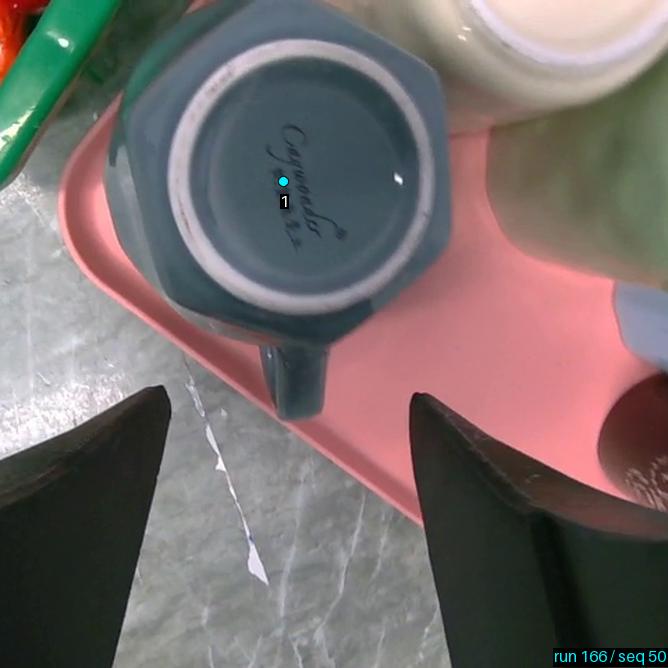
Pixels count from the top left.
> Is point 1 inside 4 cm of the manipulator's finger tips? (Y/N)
N
